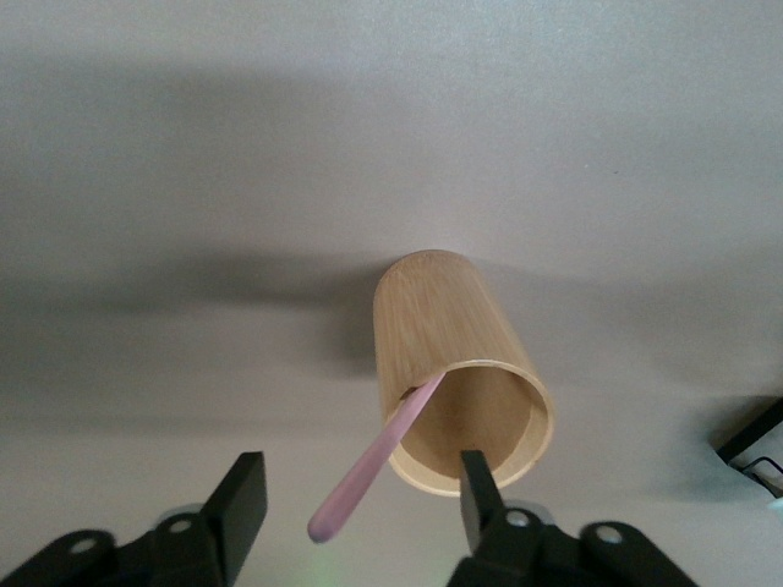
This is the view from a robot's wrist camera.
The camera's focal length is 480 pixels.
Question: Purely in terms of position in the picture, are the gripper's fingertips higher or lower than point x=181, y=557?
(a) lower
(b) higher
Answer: b

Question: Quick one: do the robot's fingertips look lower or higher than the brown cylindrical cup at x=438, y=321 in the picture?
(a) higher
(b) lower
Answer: b

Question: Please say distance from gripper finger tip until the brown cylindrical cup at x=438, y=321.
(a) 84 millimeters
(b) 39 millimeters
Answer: a

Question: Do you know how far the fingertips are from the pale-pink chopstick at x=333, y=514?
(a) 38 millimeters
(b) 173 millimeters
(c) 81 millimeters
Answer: a

